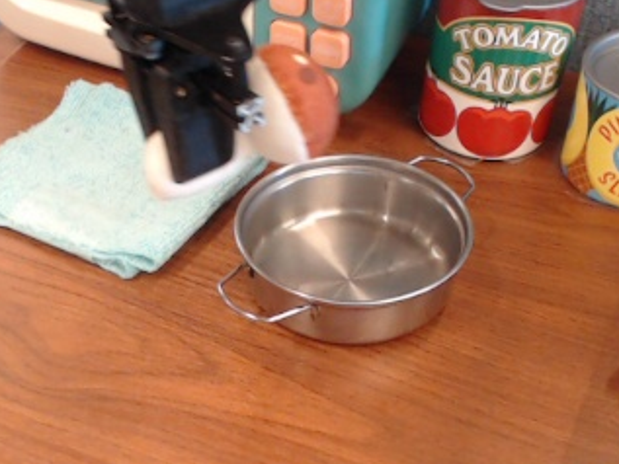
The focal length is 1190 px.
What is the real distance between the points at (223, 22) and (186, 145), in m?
0.050
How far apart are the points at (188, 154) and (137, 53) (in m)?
0.042
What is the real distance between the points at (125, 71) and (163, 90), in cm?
3.0
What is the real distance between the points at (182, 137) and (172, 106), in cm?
1.4
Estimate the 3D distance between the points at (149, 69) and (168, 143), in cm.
2.9
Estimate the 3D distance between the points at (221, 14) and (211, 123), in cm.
4.7
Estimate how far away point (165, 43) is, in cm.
44.4
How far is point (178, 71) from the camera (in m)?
0.420
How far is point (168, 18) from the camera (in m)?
0.415
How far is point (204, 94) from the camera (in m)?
0.422
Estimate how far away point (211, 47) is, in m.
0.398
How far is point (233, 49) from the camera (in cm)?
39.5
